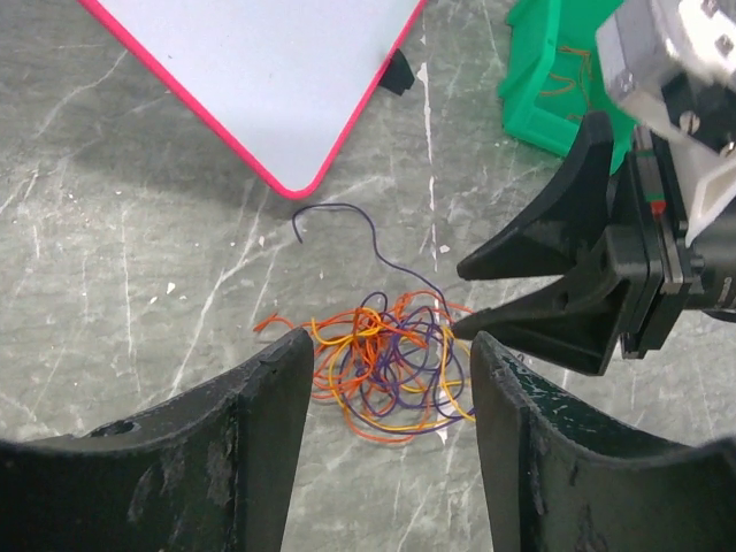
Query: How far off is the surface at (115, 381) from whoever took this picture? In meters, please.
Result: 0.314 meters.
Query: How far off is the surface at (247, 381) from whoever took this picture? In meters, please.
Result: 0.101 meters.
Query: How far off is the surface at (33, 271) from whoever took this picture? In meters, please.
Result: 0.315 meters.
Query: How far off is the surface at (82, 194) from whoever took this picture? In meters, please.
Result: 0.334 meters.
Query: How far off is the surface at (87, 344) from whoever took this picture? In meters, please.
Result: 0.314 meters.
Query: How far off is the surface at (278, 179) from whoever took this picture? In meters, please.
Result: 0.343 meters.
